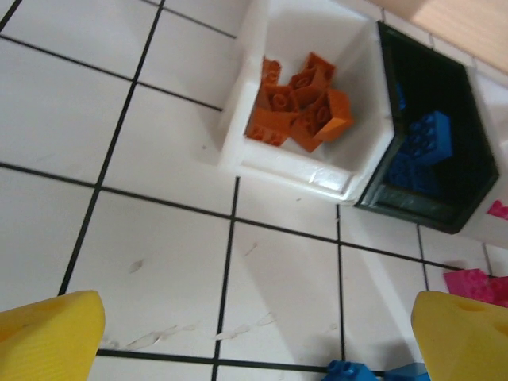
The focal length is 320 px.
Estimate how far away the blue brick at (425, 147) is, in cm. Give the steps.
Actual size ≈ 4.9 cm
Opposite edges: (424, 117), (427, 165)
Size in the image = √((427 − 424)² + (165 − 117)²) = 48 px
Distance = focal length × actual size / size in the image = 320 × 4.9 / 48 = 32.7 cm
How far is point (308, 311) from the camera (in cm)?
24.1
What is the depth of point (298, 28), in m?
0.305
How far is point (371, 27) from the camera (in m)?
0.292
